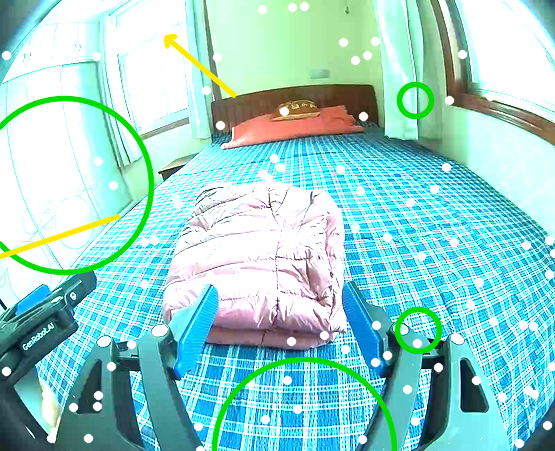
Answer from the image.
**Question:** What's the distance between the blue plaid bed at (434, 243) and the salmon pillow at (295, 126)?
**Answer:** 47.6 inches

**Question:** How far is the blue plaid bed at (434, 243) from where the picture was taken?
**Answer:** 13.5 inches

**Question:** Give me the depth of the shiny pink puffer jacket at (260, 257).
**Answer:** 11.3 inches

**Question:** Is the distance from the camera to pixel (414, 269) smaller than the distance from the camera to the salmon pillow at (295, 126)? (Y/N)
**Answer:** Y

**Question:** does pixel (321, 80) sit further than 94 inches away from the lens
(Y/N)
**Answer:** N

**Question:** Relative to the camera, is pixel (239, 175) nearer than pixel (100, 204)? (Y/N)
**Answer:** Y

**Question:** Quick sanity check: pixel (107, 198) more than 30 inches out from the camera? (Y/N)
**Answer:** Y

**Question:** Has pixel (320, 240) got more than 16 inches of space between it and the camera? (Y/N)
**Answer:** N

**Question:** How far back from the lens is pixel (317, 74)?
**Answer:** 57.1 inches

